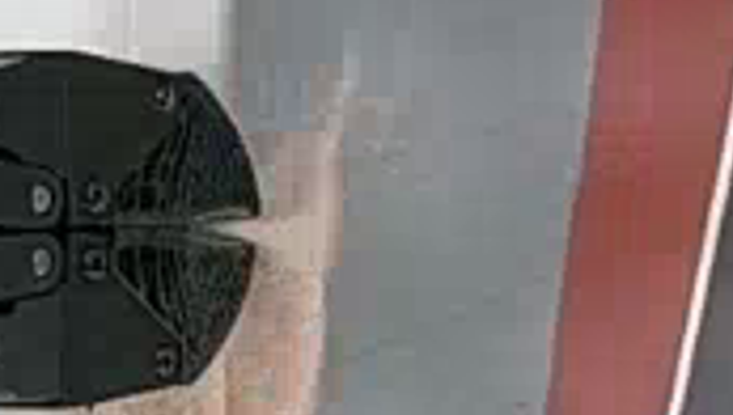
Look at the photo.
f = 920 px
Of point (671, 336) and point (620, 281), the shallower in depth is point (620, 281).
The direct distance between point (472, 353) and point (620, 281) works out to 0.67 meters.
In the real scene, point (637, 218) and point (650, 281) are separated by 0.30 meters, point to point.
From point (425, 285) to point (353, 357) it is 0.22 meters.
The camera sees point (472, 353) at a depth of 2.19 meters.
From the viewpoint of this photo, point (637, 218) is 2.57 meters away.
